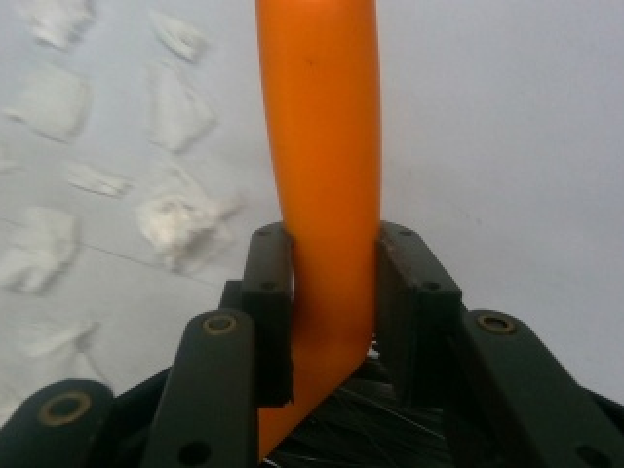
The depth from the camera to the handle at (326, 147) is 87 mm.
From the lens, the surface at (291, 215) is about 94 mm away.
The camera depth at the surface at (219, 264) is 197 mm.
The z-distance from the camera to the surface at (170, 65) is 224 mm.
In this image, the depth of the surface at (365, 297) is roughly 103 mm.
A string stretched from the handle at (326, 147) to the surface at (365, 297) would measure 38 mm.
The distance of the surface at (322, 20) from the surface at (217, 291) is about 142 mm.
